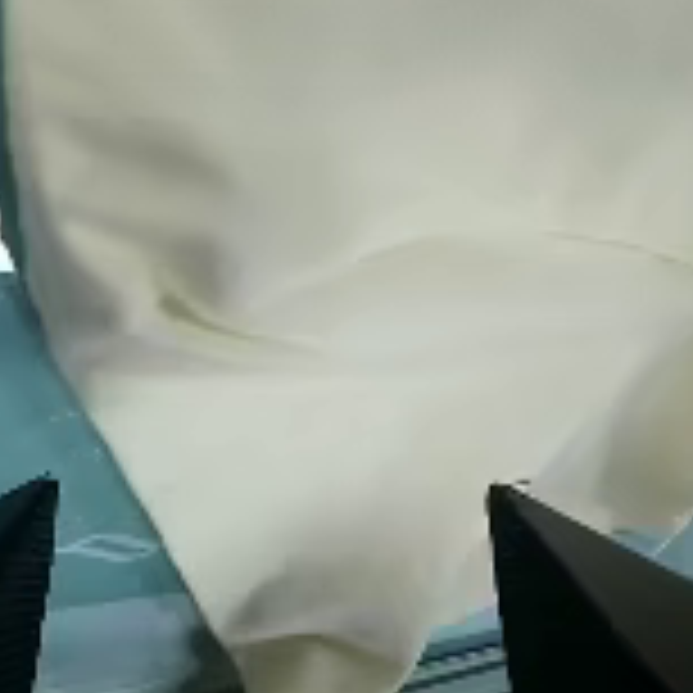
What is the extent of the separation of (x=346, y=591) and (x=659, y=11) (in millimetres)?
158

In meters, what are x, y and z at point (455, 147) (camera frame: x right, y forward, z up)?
(0.019, 0.192, 0.035)

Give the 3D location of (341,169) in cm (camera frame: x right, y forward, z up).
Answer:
(-0.1, 17.8, 2.9)

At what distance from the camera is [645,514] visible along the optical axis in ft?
1.032

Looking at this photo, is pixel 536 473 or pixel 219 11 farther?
pixel 536 473

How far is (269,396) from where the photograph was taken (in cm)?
21.0

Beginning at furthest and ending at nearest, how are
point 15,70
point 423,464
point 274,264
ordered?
1. point 423,464
2. point 274,264
3. point 15,70

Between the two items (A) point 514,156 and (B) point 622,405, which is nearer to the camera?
(A) point 514,156

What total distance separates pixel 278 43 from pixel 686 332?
6.47 inches

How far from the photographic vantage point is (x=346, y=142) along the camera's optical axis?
0.576 ft

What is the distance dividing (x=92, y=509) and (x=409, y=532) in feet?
0.315

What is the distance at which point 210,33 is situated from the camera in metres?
0.149

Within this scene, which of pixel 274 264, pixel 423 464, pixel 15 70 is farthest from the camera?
pixel 423 464

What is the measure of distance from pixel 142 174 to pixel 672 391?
18.2cm

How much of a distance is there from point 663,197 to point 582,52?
56mm

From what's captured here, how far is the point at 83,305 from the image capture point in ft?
0.553

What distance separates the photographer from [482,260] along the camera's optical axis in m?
0.217

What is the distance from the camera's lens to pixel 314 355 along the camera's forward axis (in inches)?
8.21

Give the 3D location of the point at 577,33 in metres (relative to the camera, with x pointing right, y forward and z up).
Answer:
(0.040, 0.190, 0.054)

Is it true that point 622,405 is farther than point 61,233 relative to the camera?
Yes

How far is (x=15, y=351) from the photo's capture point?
0.171 meters

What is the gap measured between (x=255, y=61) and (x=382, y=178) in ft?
0.122

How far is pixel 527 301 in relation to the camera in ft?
0.768
